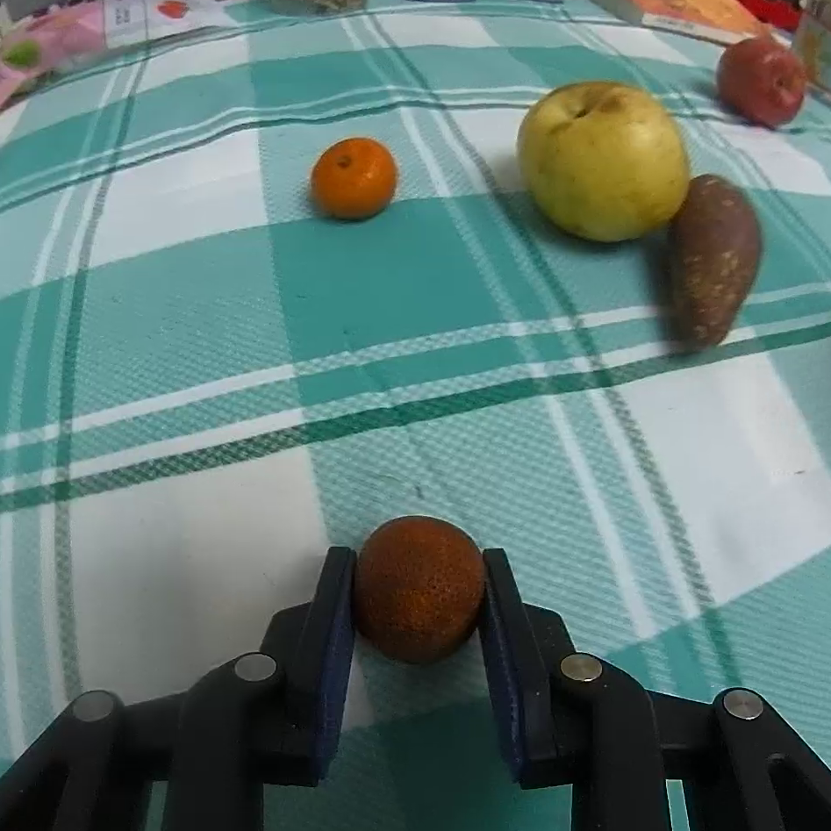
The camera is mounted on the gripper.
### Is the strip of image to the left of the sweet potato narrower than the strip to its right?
no

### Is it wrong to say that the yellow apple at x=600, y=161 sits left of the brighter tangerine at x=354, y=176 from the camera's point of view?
yes

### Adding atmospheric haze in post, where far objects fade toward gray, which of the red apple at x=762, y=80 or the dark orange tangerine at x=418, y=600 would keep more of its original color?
the dark orange tangerine

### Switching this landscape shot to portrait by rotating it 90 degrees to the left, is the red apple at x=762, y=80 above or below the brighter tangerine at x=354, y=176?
above

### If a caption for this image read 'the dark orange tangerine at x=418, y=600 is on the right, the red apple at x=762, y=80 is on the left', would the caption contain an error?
yes

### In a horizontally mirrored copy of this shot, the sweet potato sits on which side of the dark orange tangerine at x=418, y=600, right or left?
left

